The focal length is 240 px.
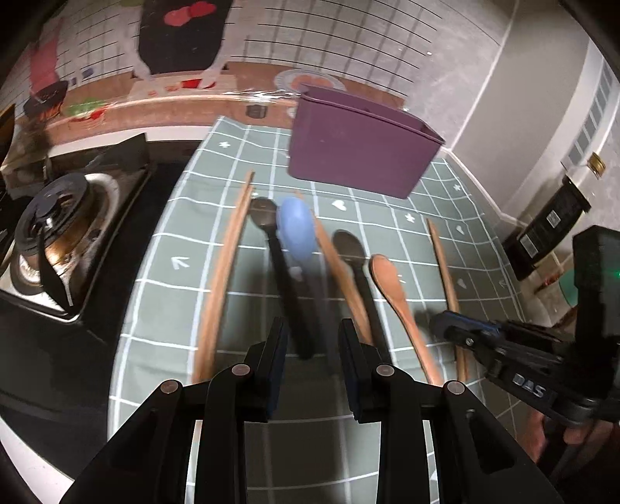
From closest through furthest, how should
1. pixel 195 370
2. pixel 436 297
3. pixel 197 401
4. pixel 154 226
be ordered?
pixel 197 401 → pixel 195 370 → pixel 154 226 → pixel 436 297

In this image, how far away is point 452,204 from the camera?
34.4 cm

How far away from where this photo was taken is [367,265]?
223 millimetres

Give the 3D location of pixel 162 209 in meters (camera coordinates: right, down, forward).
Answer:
(-0.148, -0.053, 0.201)

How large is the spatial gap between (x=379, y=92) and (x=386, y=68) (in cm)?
4.7

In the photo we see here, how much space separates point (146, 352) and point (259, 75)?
39.4cm

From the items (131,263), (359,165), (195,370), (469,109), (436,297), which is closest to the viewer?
(195,370)

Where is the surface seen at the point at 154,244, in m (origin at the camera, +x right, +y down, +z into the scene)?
(-0.134, -0.015, 0.173)

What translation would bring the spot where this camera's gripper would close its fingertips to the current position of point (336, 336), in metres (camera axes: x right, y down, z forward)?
(0.019, 0.021, 0.041)

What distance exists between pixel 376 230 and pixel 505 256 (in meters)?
0.230

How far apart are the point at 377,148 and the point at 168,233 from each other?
240 mm

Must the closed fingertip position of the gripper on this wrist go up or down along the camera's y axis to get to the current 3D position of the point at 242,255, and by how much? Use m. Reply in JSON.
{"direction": "up", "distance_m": 0.040}

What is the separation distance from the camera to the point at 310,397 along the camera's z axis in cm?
14.0

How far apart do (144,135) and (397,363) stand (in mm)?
337

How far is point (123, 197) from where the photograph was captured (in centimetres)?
18.7

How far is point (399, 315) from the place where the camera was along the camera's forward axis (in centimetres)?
19.6

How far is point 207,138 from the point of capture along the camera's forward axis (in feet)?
0.903

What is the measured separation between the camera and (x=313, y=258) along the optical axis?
21.4cm

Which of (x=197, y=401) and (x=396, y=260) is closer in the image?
(x=197, y=401)

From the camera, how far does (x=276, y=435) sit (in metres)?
0.119

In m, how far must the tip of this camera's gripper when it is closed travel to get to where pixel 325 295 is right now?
0.064

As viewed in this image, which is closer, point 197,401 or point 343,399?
point 197,401

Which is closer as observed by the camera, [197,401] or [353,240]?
[197,401]

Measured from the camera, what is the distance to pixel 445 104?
0.325 m

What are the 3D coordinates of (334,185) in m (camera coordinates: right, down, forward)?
(0.030, -0.097, 0.292)

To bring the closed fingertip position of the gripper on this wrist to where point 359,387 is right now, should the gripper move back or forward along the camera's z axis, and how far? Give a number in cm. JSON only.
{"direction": "back", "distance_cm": 5.5}

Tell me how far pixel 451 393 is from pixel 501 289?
29.8 cm
